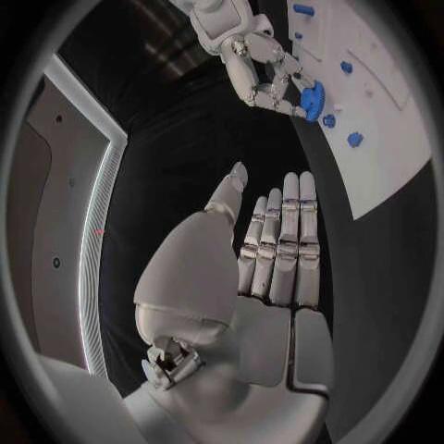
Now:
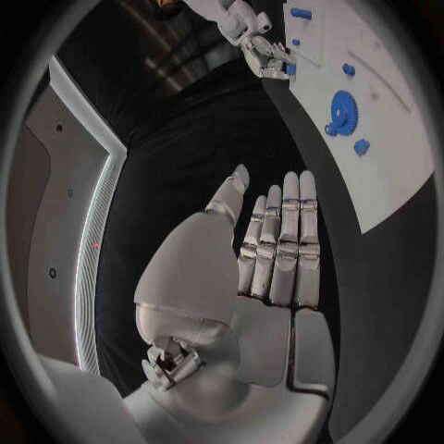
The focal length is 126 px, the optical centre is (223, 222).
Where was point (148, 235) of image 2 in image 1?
[150, 220]
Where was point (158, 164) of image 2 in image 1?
[160, 149]
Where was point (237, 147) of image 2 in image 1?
[239, 133]
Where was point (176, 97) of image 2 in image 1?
[177, 82]
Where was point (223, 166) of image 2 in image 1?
[225, 151]
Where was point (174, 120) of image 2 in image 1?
[175, 105]
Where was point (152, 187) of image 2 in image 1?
[153, 172]
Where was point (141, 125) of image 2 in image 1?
[142, 111]
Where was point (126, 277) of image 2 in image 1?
[129, 261]
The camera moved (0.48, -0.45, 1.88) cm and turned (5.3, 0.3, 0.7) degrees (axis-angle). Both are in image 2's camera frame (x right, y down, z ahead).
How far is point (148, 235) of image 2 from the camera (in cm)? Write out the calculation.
Same point in image 1: (150, 220)
Lens distortion: too large to triangulate
Depth by eye ≈ 81.9 cm
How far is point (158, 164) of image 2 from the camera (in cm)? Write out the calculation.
Same point in image 1: (160, 149)
Lens distortion: too large to triangulate
Depth by eye ≈ 103.6 cm
